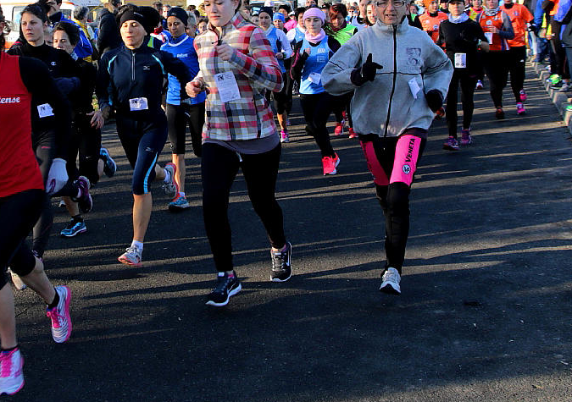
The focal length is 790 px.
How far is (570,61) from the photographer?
11362 mm

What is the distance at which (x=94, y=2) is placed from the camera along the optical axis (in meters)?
33.3

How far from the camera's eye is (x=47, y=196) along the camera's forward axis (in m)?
4.14

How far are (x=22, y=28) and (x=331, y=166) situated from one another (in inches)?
165

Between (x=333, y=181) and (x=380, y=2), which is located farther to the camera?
(x=333, y=181)

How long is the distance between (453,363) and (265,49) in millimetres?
2275

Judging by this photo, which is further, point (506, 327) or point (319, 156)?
point (319, 156)

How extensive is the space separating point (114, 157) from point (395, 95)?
6714 mm

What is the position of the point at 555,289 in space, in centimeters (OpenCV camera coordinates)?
(172, 56, 524)

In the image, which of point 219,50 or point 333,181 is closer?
point 219,50

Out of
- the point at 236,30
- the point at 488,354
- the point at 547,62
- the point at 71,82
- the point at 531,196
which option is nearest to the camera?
the point at 488,354

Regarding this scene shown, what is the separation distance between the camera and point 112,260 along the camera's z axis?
6255mm

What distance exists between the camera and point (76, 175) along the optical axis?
7422mm

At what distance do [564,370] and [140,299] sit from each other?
2.68m

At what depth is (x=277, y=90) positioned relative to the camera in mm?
5182

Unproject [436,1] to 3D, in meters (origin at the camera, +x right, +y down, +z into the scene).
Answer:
(2.20, -2.93, 11.57)

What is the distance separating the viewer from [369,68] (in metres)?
5.12

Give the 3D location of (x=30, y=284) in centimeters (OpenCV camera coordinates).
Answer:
(-144, 47, 439)

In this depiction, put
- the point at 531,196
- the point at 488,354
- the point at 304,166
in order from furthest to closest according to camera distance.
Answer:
the point at 304,166, the point at 531,196, the point at 488,354

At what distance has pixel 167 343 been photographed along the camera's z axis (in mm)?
4586

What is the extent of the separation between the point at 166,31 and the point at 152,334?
5223 millimetres

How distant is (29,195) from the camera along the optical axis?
3985mm

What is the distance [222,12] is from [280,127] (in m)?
7.42
